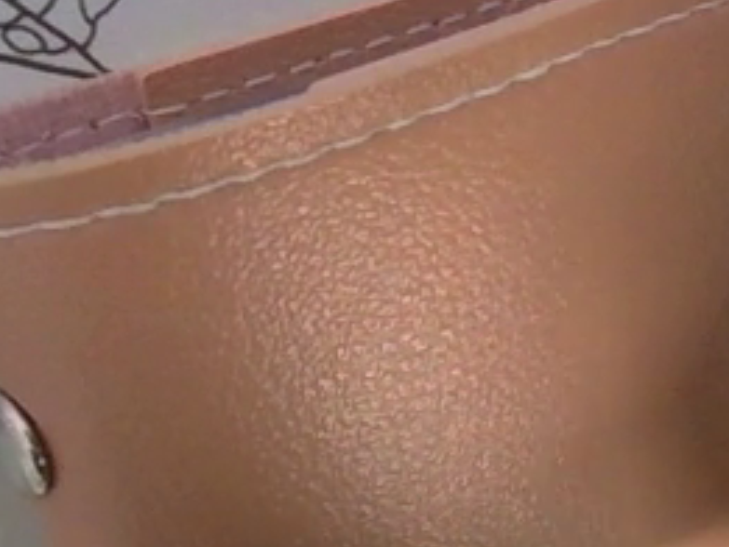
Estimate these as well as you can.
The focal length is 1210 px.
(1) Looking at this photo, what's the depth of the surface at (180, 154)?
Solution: ~6.5 centimeters
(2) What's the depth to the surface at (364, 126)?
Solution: ~6.9 centimeters
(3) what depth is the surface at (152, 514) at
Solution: ~7.2 centimeters
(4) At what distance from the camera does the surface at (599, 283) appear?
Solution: ~8.0 centimeters
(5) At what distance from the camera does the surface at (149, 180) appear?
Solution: ~6.5 centimeters
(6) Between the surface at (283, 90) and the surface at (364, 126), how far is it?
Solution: ~1.5 centimeters
